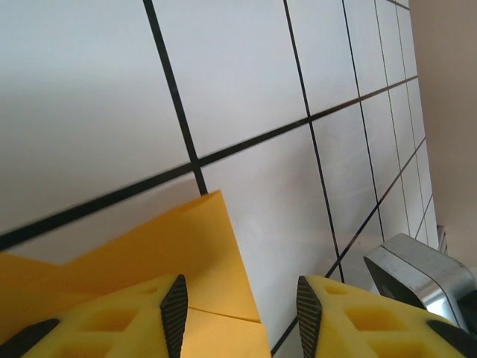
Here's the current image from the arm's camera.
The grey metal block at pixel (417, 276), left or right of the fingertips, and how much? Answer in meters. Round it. Looks like 0.07 meters right.
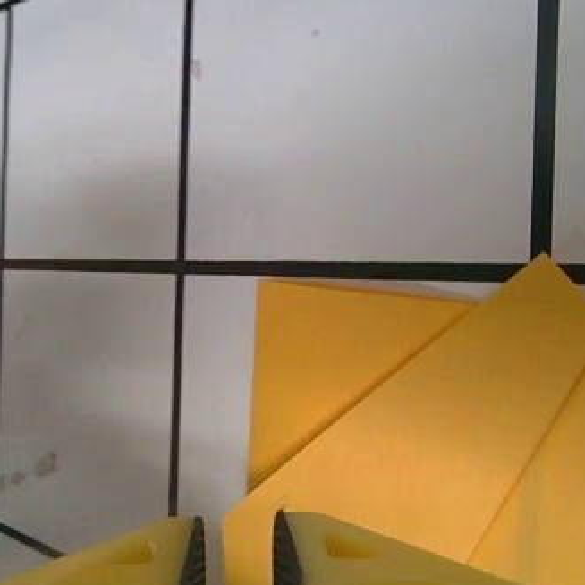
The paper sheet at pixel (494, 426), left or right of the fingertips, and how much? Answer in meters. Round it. Looks like 0.05 meters right.
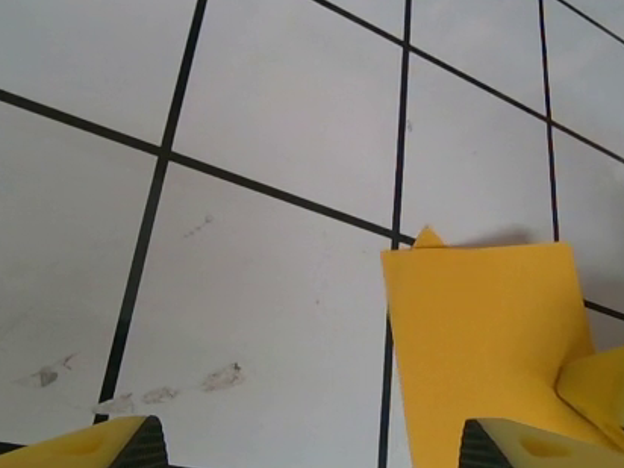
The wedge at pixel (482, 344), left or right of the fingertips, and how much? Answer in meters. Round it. Looks like 0.07 meters right.
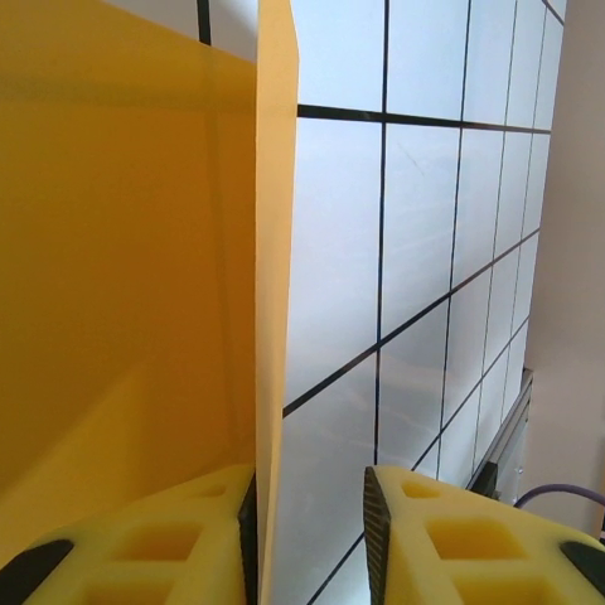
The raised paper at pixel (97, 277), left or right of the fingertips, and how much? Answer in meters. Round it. Looks like 0.05 meters left.
